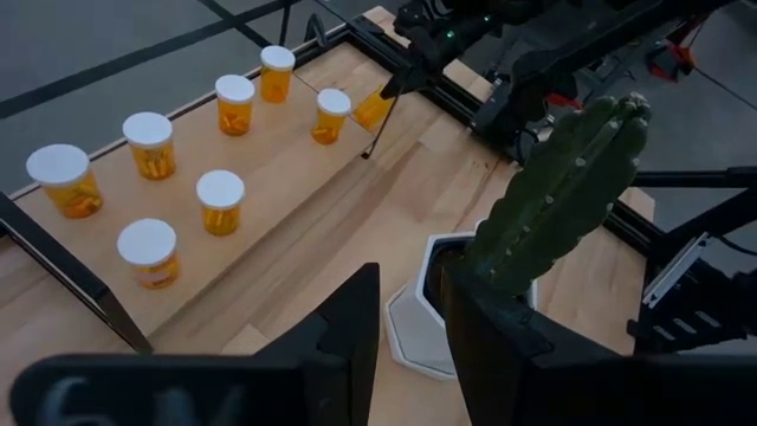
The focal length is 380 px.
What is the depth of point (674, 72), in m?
3.258
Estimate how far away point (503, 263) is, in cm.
31.5
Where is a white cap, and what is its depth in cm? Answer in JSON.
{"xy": [59, 161], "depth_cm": 34.4}
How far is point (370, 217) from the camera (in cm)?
56.3
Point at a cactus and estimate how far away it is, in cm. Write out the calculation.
Pixel: (574, 178)
Opposite edges: (527, 163), (603, 219)
Size in pixels = sqrt((603 - 527)**2 + (219 - 163)**2) = 94 px
True size ~ 6.4 cm
Distance from the camera = focal length * true size / size in pixels = 380 * 6.4 / 94 = 25.9 cm
